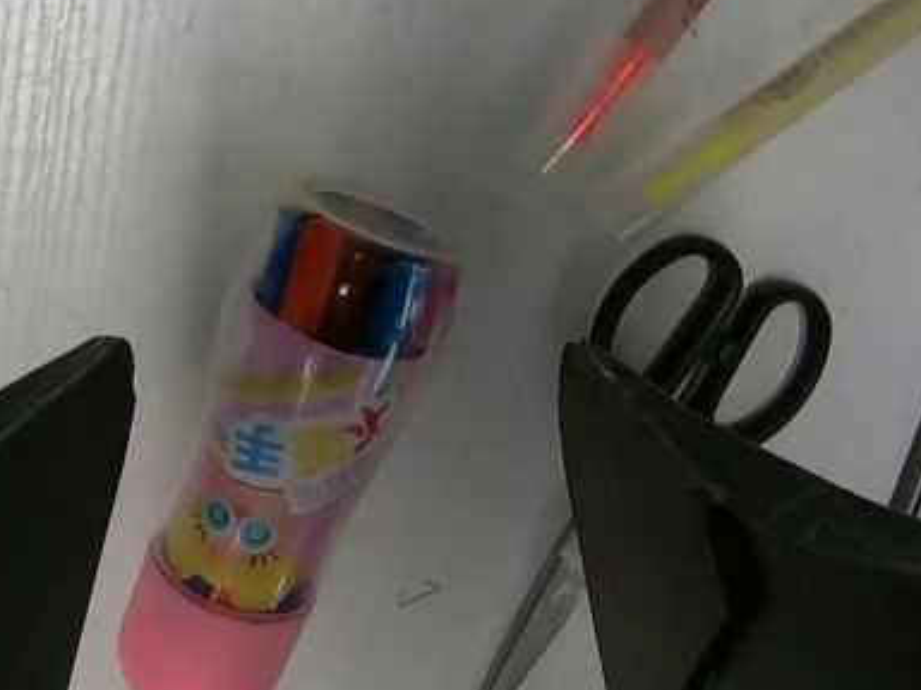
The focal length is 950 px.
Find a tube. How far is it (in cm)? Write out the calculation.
Location: (293, 465)
Endpoints: (210, 426), (359, 498)
Apparent size = √((359 - 210)² + (498 - 426)²) = 165 px
Actual size ≈ 3.6 cm
Distance = focal length × actual size / apparent size = 950 × 3.6 / 165 = 20.7 cm
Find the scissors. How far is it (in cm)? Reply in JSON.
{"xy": [706, 334], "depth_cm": 24.4}
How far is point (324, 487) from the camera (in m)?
0.20
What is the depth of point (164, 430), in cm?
24.0
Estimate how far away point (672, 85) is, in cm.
23.3
